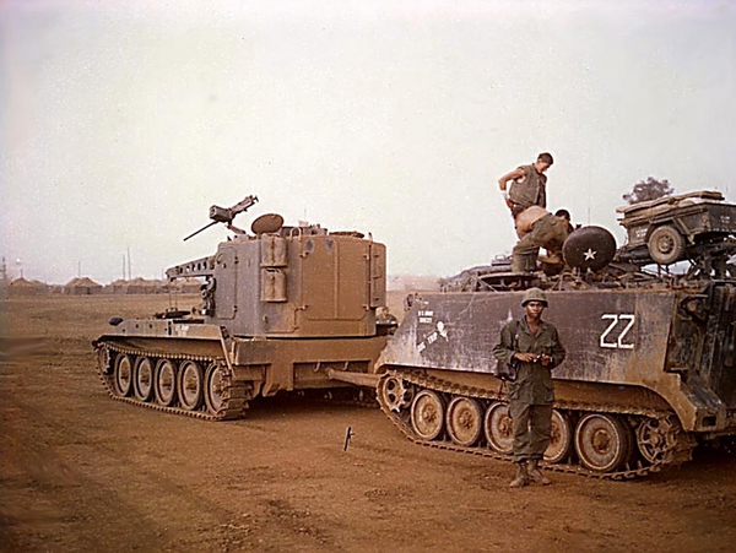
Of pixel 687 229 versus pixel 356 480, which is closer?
pixel 356 480

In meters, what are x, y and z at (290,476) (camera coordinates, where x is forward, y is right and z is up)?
(8.38, -0.73, -1.87)

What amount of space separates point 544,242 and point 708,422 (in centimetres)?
261

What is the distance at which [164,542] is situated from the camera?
610cm

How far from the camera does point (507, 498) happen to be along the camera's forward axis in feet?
24.4

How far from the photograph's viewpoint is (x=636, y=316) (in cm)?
777

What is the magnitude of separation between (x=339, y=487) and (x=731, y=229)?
20.1 feet

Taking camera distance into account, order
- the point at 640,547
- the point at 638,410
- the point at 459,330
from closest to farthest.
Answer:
the point at 640,547 < the point at 638,410 < the point at 459,330

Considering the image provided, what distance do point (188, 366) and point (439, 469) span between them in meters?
5.46

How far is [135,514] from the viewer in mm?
6898

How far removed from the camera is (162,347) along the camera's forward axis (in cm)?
1366

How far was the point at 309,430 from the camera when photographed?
11219mm

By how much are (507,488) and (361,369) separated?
5.14 meters

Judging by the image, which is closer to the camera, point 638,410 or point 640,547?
point 640,547

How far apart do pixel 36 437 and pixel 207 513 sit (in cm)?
449

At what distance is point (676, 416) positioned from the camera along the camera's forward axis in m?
7.67

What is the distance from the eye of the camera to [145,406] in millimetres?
13703

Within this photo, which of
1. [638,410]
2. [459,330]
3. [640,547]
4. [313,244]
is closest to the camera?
[640,547]

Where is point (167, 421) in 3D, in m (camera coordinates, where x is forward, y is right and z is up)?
(12.18, -2.73, -1.97)

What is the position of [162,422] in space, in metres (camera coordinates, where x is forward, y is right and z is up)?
(12.05, -2.76, -1.96)

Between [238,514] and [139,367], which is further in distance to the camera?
[139,367]

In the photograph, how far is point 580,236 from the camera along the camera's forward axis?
854 cm

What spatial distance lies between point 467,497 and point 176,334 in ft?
21.4
